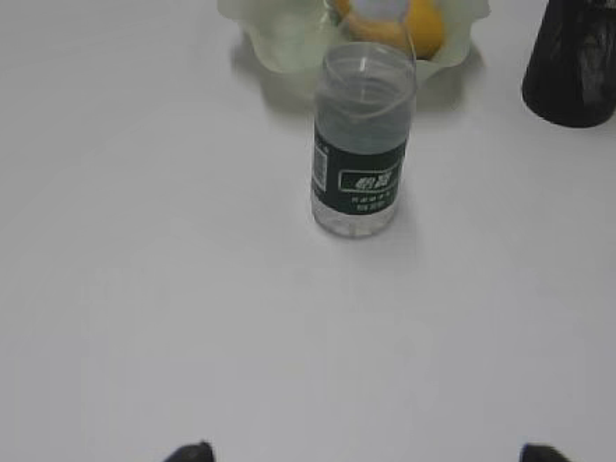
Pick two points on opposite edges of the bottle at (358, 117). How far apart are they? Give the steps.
Real size ~ 5.6 cm
Edge pixels: (315, 116), (412, 119)
Size in the image = sqrt((412 - 315)**2 + (119 - 116)**2) = 97 px
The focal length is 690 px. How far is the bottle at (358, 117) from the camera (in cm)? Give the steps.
Distance = focal length * real size / size in the image = 690 * 5.6 / 97 = 39.8 cm
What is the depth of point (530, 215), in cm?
48.8
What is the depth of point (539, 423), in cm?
39.2
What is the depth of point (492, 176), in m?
0.508
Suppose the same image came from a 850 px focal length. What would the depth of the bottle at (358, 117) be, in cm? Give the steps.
Distance = focal length * real size / size in the image = 850 * 5.6 / 97 = 49.1 cm
